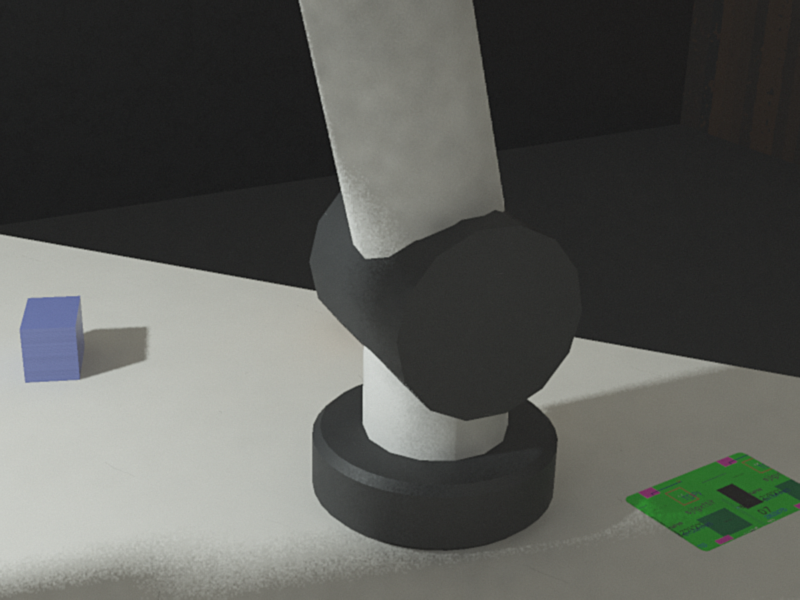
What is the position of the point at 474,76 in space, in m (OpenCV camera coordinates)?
(0.031, -0.092, 0.515)

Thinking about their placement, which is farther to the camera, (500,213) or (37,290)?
(37,290)

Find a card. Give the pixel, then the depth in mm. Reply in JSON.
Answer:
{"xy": [720, 500], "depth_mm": 615}

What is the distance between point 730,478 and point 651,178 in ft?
10.285

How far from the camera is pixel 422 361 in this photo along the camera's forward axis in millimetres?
530

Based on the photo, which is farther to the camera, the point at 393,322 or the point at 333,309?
the point at 333,309

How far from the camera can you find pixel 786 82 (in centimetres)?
382.8

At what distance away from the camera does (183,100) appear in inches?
130.58

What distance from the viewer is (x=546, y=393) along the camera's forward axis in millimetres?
718

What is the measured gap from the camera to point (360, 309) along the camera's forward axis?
0.552 m

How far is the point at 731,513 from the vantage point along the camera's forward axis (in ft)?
1.983

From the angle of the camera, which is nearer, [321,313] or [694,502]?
[694,502]

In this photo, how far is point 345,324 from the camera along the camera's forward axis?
22.94 inches

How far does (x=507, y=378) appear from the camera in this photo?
0.553m

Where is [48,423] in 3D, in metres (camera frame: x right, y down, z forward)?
(-0.189, 0.067, 0.672)

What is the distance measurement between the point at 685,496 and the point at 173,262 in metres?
2.459

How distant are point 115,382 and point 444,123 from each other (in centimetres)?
30.2

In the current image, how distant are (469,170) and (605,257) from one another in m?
2.593
